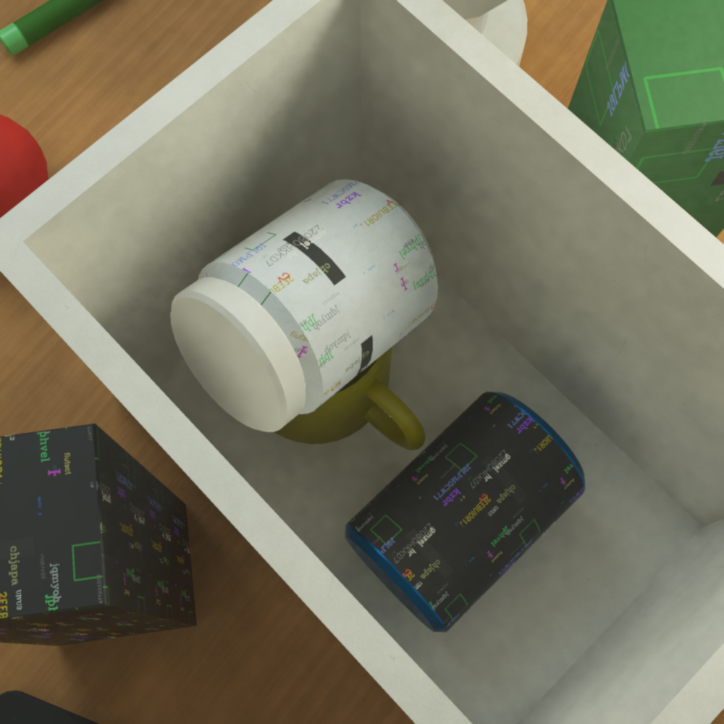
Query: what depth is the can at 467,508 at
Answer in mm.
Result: 487 millimeters, roughly.
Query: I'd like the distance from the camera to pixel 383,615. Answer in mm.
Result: It's roughly 545 millimeters from the lens.
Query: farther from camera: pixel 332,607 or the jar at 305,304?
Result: Looks like the jar at 305,304.
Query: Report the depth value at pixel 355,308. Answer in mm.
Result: Approximately 420 millimeters.
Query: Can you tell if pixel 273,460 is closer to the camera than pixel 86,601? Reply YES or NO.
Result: NO.
